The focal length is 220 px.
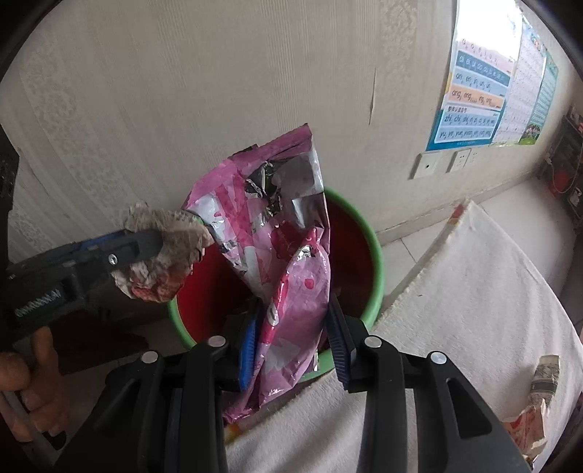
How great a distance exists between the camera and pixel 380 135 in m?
0.380

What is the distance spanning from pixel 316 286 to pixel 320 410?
15.1cm

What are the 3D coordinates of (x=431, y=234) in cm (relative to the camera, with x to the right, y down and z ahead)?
(56.4, -4.3, 77.5)

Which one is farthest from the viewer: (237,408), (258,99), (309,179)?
(258,99)

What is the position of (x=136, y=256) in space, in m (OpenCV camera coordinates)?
(-0.093, 0.007, 0.110)

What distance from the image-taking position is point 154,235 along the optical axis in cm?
12.0

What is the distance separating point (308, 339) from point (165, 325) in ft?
2.547

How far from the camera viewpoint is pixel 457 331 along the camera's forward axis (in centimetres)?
18.7

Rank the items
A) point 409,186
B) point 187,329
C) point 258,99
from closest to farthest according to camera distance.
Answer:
1. point 187,329
2. point 258,99
3. point 409,186

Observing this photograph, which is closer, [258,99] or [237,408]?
[237,408]

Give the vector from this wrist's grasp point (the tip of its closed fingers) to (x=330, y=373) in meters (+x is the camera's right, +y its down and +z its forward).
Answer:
(0.035, 0.084, 0.053)

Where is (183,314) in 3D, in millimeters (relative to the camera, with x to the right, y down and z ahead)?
(-120, 77, 217)

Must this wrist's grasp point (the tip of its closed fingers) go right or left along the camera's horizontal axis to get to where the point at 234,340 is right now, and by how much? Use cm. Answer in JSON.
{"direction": "left", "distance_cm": 2.3}

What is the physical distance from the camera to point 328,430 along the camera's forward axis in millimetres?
153

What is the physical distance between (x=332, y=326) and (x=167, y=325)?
78.3 cm

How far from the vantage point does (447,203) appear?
2.370 feet

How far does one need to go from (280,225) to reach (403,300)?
177 mm

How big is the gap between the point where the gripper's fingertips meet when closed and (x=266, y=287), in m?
0.033

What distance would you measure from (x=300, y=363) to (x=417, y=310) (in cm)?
17.7

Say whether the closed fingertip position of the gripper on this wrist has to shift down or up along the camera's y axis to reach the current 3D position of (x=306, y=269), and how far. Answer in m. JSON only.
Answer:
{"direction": "up", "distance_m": 0.026}

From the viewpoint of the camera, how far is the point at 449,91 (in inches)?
12.07

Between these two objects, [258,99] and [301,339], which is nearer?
[301,339]

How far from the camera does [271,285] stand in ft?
0.342

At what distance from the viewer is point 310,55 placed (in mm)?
224

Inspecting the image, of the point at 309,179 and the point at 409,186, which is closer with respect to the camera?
the point at 309,179

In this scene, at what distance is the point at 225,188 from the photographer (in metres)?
0.104

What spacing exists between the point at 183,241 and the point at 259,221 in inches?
2.47
